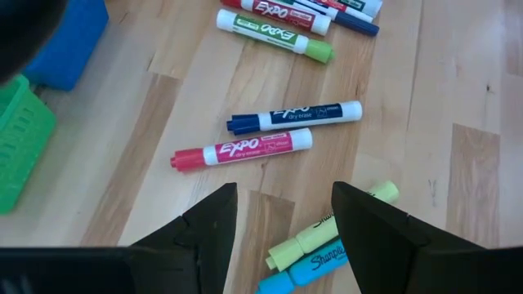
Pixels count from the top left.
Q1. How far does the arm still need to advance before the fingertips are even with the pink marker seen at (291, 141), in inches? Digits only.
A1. 4.6

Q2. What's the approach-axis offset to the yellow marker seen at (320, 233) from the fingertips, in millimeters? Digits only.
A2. 75

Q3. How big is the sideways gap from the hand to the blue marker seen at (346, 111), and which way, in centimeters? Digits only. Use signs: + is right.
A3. +6.3

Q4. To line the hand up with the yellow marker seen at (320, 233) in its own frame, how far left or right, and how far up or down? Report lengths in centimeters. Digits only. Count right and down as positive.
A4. +3.4, +7.6

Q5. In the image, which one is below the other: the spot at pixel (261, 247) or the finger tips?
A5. the spot at pixel (261, 247)

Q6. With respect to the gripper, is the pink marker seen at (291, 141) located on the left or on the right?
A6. right

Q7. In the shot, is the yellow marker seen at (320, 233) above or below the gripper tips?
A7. below

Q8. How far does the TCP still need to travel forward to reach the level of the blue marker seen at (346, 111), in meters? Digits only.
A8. 0.137

